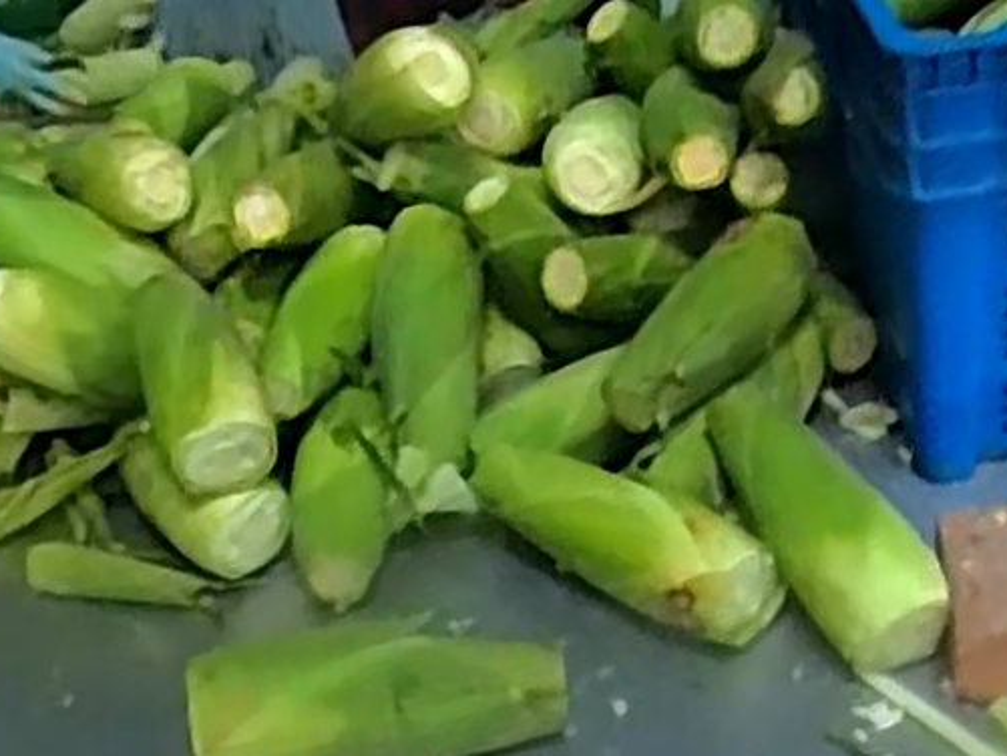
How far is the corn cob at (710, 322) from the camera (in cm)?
92.5
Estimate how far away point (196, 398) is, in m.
0.90
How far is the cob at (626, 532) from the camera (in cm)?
83.5
